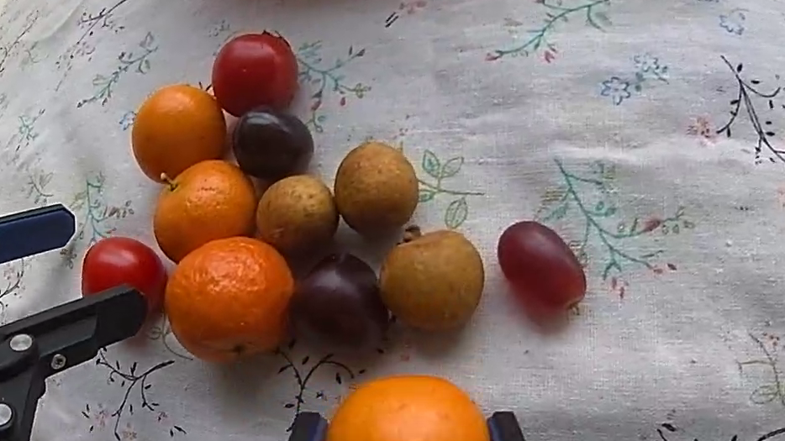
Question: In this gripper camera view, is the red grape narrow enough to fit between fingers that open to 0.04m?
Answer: Yes

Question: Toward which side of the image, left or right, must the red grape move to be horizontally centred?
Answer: left

